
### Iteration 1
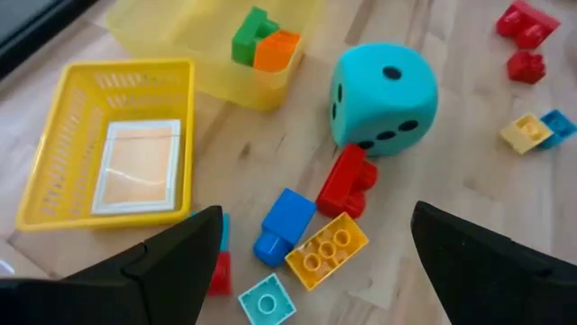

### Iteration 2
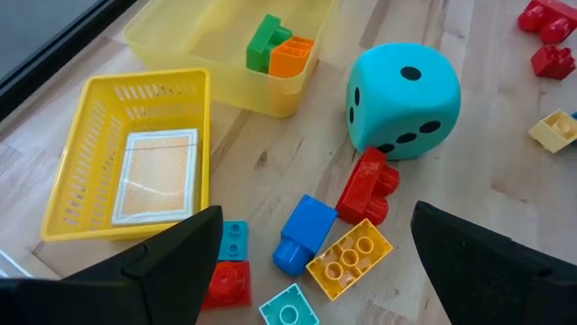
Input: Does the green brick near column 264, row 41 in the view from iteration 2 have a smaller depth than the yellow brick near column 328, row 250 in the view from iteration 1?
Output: No.
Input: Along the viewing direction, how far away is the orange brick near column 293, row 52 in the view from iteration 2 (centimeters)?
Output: 29.0 centimeters.
